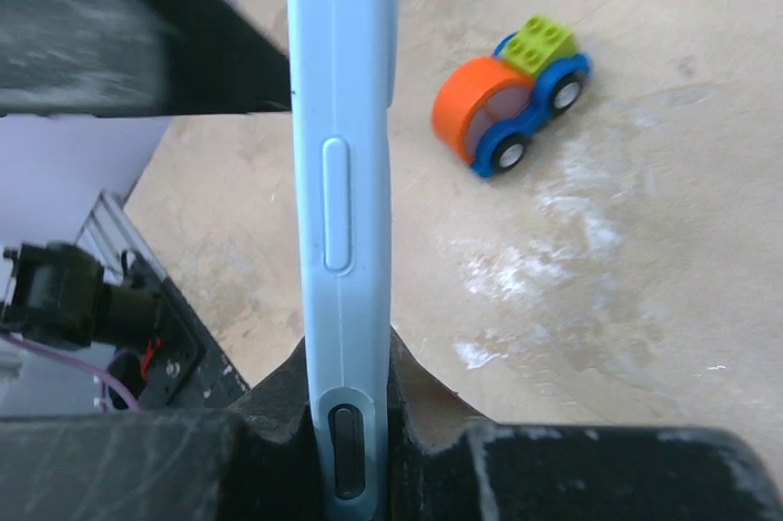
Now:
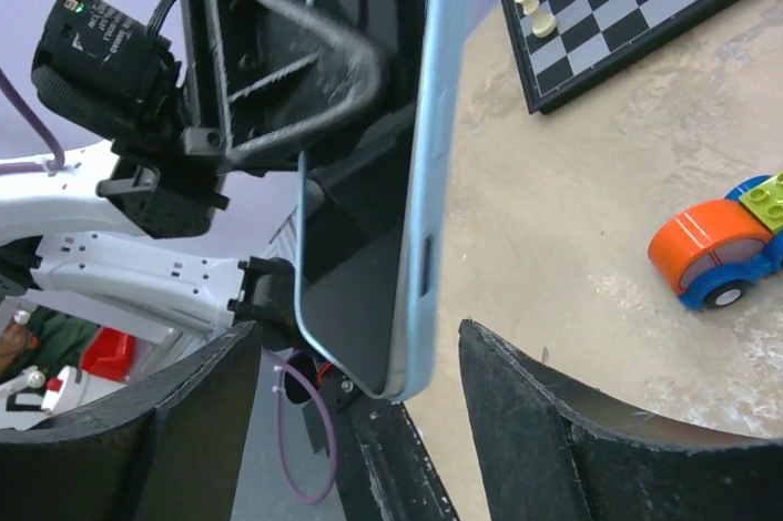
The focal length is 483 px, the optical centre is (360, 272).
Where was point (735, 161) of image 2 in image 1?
[496, 34]
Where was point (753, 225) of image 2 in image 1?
[515, 74]
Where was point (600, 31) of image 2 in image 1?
out of view
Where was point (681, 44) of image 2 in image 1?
out of view
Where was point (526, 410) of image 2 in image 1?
on the gripper
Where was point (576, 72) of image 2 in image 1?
out of view
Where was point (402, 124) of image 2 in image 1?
out of view
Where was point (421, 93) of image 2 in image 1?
out of view
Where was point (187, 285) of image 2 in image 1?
out of view
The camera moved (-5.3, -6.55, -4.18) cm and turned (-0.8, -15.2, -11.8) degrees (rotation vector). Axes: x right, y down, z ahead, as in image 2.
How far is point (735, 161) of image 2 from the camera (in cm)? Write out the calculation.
Match in image 1: (496, 34)
Lens distortion: small
Without the rotation = (496, 34) rotated by (0.8, 15.2, 11.8) degrees = (707, 44)
Shift in y = 44 - 161 = -117 px
Pixels from centre = 44 - 272 = -228 px
Depth = (focal length × move down - pixels from centre × move ahead) / shift = (483 × (-6.55) - (-228) × (-4.18)) / (-117) = (-3163.65 - 953.04) / (-117) = -4116.69 / (-117) = 35.2 cm
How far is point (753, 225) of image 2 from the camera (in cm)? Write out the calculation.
Match in image 1: (515, 74)
Lens distortion: small
Without the rotation = (515, 74) rotated by (0.8, 15.2, 11.8) degrees = (721, 92)
Shift in y = 92 - 225 = -133 px
Pixels from centre = 92 - 272 = -180 px
Depth = (focal length × move down - pixels from centre × move ahead) / shift = (483 × (-6.55) - (-180) × (-4.18)) / (-133) = (-3163.65 - 752.4) / (-133) = -3916.05 / (-133) = 29.4 cm
